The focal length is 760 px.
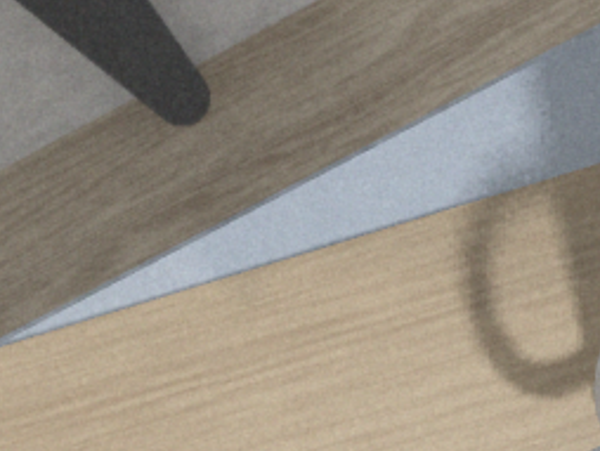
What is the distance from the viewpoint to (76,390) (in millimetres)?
280

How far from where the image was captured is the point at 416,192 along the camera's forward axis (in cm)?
28.0

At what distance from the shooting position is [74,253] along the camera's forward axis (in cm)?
123.0

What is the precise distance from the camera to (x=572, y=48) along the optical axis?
280 millimetres

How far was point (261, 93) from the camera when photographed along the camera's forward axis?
1.229m

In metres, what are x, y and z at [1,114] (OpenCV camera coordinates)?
(-0.385, -0.141, 1.013)

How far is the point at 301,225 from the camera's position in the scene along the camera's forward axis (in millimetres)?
280

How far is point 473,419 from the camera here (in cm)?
27.6

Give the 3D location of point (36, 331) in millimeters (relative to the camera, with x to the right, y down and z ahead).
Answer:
(-98, 40, 282)

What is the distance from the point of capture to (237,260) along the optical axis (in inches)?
11.05

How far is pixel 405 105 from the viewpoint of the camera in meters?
1.223
